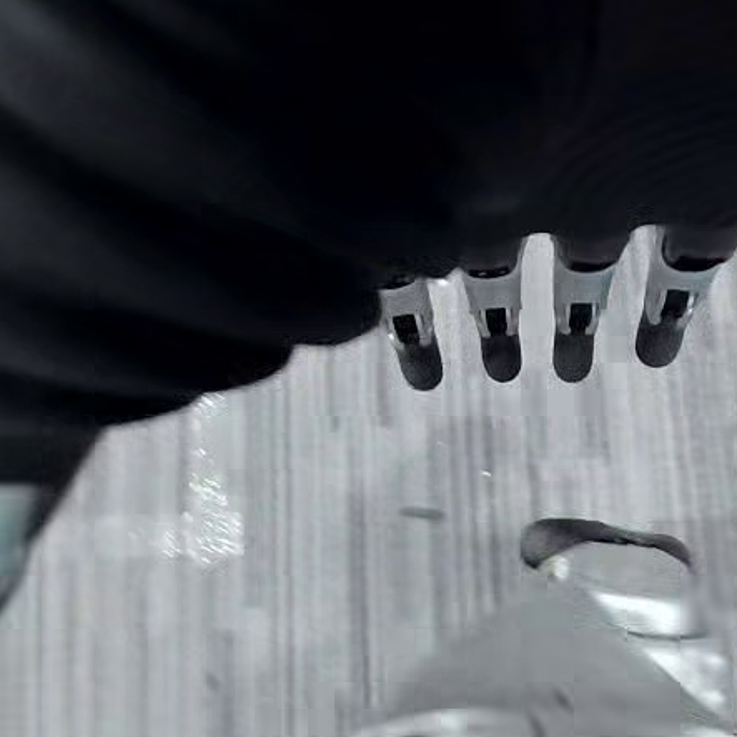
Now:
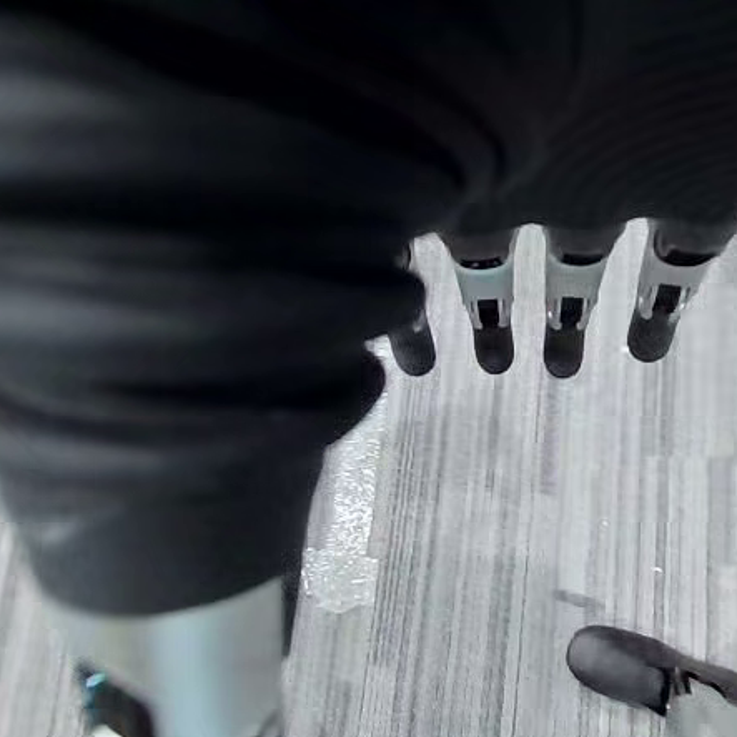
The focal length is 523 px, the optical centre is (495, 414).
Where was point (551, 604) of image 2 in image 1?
[401, 522]
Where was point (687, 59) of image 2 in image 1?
on the gripper
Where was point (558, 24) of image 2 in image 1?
on the gripper
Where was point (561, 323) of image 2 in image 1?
on the gripper
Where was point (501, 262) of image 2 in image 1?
on the gripper
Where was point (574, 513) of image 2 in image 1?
[412, 437]
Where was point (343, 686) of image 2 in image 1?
[230, 630]
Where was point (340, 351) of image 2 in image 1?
on the gripper
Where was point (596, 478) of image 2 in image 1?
[427, 403]
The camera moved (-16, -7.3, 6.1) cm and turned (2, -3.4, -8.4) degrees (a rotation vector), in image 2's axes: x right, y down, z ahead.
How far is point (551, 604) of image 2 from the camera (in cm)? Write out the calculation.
Match in image 1: (401, 522)
Lens distortion: small
Without the rotation = (401, 522) rotated by (-2, 3.4, 8.4) degrees = (416, 527)
Shift in x = 416 - 551 = -135 px
Pixels from centre = 416 - 495 = -79 px
Depth = (focal length * move right - pixels from centre * move ahead) / shift = (523 * (-16) - (-79) * 6.1) / (-135) = (-8368 - (-481.9)) / (-135) = -7886.1 / (-135) = 58.4 cm
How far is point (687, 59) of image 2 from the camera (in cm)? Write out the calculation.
Match in image 1: it moves with the camera, so can't triangulate
Estimated depth ≈ 5.6 cm
